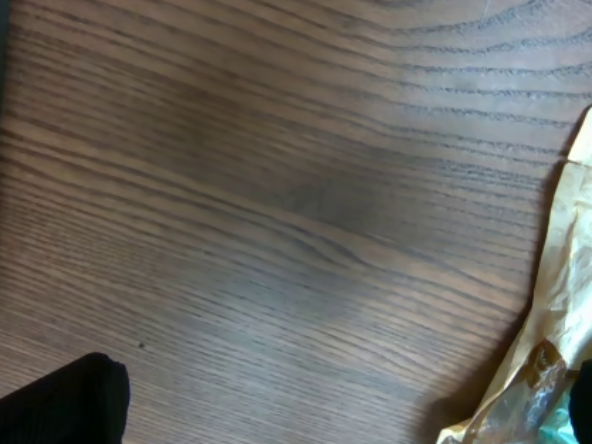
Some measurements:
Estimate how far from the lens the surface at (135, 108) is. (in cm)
Close to 21.1 centimeters.
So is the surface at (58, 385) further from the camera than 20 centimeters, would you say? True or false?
false
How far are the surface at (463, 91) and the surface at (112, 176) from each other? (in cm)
approx 16.2 centimeters
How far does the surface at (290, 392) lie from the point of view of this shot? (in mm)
About 246 millimeters.
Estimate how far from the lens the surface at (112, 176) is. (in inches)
The camera is 8.8 inches from the surface at (112, 176).
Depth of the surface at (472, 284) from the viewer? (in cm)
It's roughly 21.3 centimeters from the lens.
